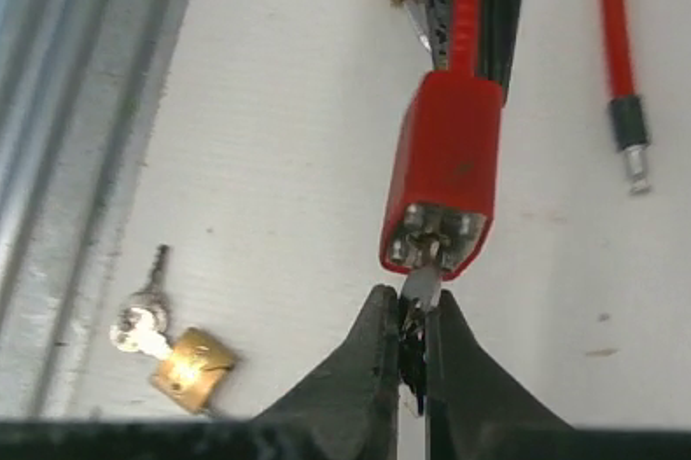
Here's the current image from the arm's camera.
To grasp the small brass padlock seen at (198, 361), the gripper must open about 26mm.
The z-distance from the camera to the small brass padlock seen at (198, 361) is 299mm.
